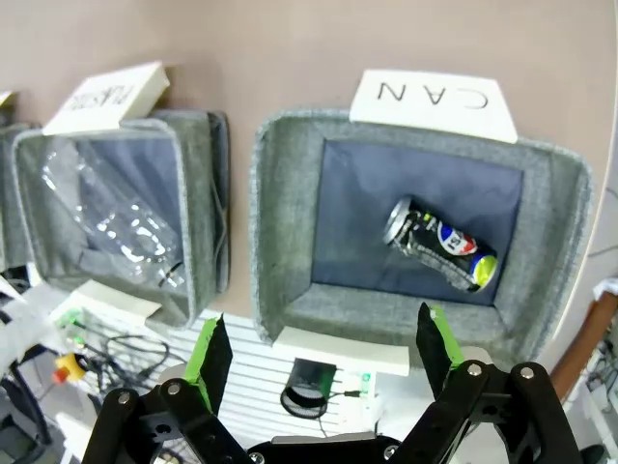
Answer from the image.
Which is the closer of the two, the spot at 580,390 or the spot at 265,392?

the spot at 265,392

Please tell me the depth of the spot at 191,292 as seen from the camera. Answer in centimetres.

33.5 centimetres

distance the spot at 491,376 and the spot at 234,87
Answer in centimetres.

35.8 centimetres

